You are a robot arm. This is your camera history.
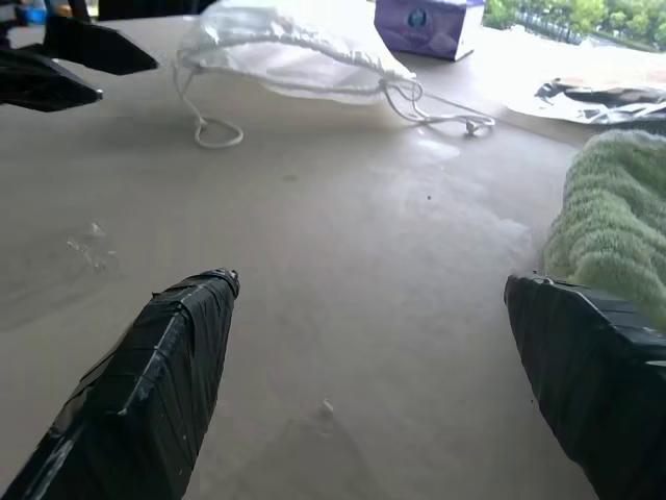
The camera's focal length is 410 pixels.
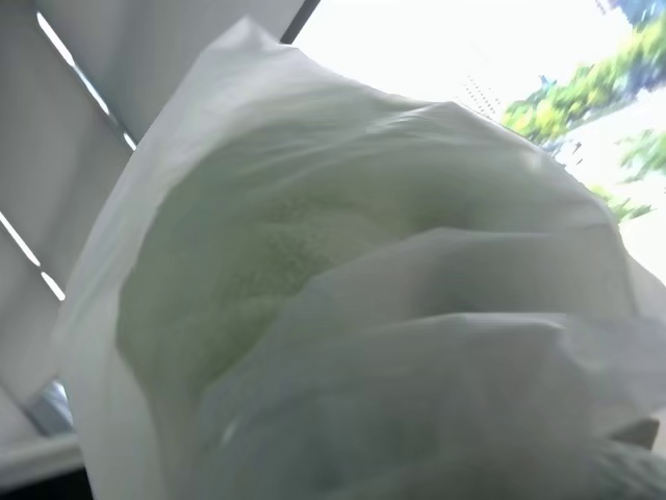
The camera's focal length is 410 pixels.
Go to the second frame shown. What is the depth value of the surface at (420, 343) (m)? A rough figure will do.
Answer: 0.08 meters
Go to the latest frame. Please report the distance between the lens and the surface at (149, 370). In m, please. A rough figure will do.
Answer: 0.09 meters
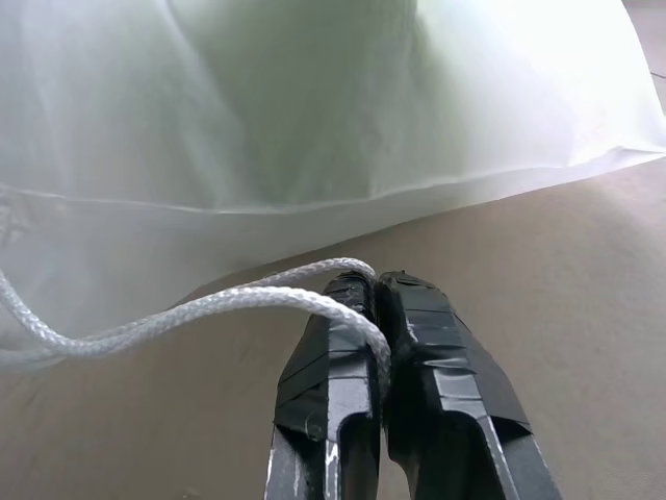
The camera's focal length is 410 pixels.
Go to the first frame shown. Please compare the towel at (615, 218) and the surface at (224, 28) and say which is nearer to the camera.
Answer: The towel at (615, 218)
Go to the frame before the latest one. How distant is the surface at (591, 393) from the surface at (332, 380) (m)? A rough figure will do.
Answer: 0.05 meters
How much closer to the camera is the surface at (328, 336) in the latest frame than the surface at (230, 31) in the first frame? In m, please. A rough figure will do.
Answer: 0.25 meters
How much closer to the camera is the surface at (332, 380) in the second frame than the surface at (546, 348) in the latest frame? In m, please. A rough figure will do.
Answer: 0.05 meters
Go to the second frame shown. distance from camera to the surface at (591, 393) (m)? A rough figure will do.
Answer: 0.07 meters
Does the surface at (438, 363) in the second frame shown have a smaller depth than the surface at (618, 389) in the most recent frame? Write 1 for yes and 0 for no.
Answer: 1
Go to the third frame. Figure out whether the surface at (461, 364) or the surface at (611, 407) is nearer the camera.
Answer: The surface at (461, 364)
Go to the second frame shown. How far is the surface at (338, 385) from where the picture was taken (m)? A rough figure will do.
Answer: 0.08 meters
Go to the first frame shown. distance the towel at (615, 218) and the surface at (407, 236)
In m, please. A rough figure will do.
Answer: 0.09 meters
